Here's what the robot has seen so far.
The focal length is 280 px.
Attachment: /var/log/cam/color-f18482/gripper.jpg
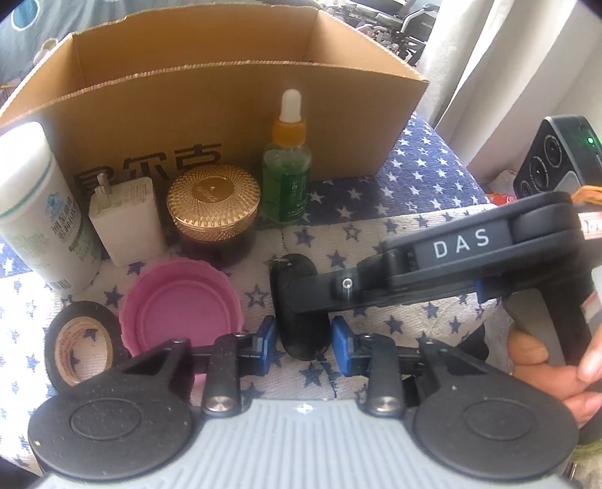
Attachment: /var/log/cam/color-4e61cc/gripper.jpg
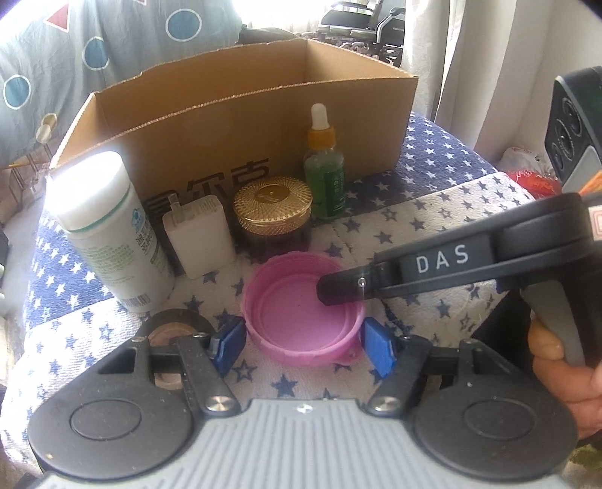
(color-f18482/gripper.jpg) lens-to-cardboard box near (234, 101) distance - 15.2 centimeters
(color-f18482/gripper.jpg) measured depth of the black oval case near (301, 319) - 15.8 centimeters
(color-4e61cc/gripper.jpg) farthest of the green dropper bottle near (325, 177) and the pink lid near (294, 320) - the green dropper bottle
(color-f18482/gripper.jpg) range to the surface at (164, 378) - 6.7 centimeters
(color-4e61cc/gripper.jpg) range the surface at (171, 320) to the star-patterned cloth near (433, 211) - 26.8 centimeters
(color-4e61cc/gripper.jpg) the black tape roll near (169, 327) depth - 17.8 centimeters
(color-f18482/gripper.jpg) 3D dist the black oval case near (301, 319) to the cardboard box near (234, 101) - 13.9 centimeters
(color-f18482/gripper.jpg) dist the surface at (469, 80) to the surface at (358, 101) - 94.8 centimeters
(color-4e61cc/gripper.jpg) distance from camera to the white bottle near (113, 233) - 13.7 centimeters
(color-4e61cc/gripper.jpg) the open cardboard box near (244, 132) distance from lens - 19.5 centimeters
